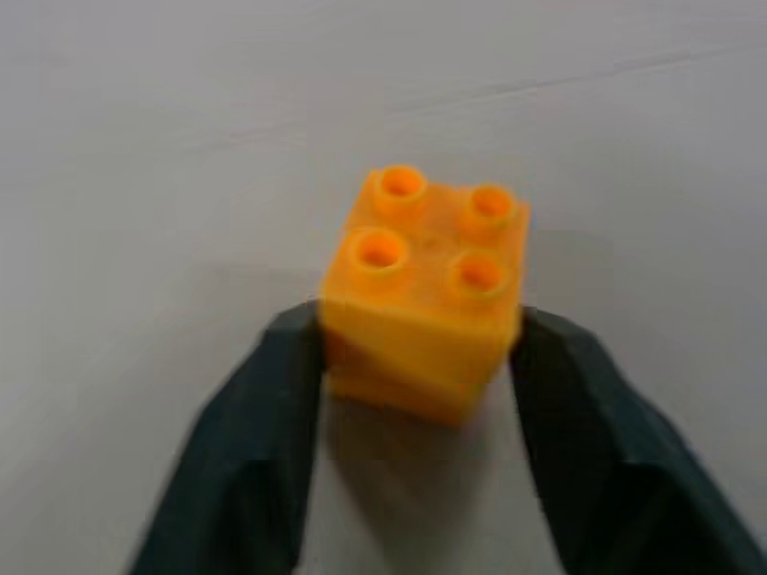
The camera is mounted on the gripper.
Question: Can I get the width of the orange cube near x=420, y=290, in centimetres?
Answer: 3.5 cm or so.

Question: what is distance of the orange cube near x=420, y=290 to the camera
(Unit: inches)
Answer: Maybe 3.3 in.

